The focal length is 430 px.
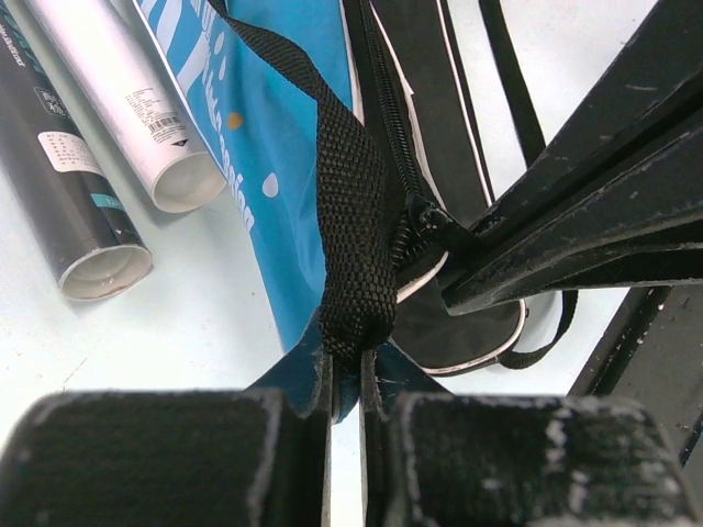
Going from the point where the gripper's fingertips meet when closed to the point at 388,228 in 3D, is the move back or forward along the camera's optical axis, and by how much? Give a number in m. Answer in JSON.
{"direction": "back", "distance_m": 0.040}

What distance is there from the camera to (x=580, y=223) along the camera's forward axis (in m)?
0.084

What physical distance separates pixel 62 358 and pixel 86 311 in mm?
40

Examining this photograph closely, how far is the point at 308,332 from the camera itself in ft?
0.373

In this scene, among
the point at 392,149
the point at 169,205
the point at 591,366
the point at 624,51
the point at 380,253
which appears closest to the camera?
the point at 624,51

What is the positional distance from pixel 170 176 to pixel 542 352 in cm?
29.7

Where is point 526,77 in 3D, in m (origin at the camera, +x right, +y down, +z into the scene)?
(0.158, -0.174, 0.392)

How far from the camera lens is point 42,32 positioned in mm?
426

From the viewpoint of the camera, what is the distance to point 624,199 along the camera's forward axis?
0.254ft

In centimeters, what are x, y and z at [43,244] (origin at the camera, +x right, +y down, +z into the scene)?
(-22.4, -1.6, 30.5)

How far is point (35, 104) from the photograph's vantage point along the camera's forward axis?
1.118 ft

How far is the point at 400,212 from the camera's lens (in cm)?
11.3

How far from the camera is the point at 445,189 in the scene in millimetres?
328

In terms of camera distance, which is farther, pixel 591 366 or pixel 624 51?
pixel 591 366

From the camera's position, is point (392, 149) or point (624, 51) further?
point (392, 149)

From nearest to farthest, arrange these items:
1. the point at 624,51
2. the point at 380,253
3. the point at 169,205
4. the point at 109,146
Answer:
the point at 624,51 < the point at 380,253 < the point at 169,205 < the point at 109,146

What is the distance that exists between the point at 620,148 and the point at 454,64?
0.332 m

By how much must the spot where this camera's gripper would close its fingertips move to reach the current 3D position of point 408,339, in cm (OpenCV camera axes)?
(3.9, 3.4, 15.6)

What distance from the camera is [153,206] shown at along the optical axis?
1.216ft

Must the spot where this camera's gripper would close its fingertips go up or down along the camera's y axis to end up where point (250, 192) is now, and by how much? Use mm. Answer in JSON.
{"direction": "up", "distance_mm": 48}

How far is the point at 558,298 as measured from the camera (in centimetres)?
32.9

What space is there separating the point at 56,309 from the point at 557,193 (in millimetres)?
389

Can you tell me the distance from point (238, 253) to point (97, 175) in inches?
4.87

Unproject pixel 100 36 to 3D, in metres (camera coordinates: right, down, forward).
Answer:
(-0.213, -0.193, 0.356)

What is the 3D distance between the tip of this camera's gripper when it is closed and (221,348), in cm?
21.3

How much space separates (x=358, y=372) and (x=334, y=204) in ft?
0.129

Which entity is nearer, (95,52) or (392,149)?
(392,149)
